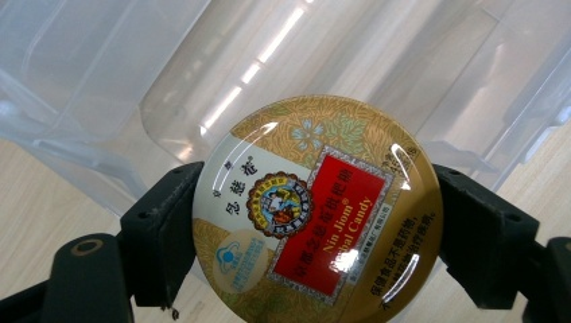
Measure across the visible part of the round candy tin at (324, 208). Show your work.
Physical size ≈ 6.7 cm
Edge pixels: (194, 208), (441, 208)
Apparent size = 441 - 194 = 247 px
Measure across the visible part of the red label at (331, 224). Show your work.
Physical size ≈ 3.5 cm
Edge pixels: (304, 285), (357, 168)
Apparent size = √((357 - 304)² + (285 - 168)²) = 128 px
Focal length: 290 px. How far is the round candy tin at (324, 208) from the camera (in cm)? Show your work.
Distance = focal length × physical size / apparent size = 290 × 6.7 / 247 = 7.9 cm
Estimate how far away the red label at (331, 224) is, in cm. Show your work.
Distance = focal length × physical size / apparent size = 290 × 3.5 / 128 = 7.9 cm
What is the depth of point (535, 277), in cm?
6.3
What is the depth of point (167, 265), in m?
0.07
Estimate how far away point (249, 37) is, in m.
0.21
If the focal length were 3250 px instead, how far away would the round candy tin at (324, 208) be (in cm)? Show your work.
Distance = focal length × physical size / apparent size = 3250 × 6.7 / 247 = 88.2 cm
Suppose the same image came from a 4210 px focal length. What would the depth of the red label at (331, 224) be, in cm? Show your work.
Distance = focal length × physical size / apparent size = 4210 × 3.5 / 128 = 115.1 cm
